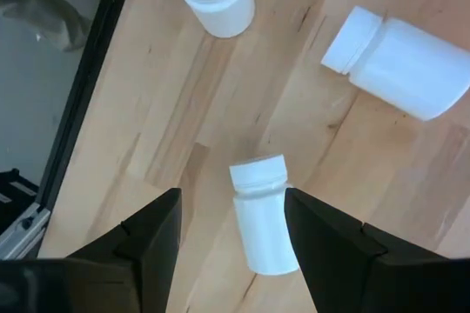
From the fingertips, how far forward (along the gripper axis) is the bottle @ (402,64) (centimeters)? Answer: 5.9
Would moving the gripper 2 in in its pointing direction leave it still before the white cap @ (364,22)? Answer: yes
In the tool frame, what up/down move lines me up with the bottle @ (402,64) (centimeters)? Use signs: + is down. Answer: -4.9
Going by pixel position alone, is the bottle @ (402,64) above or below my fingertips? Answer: above
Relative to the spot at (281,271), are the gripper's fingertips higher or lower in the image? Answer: higher
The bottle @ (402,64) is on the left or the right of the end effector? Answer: right
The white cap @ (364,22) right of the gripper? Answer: yes
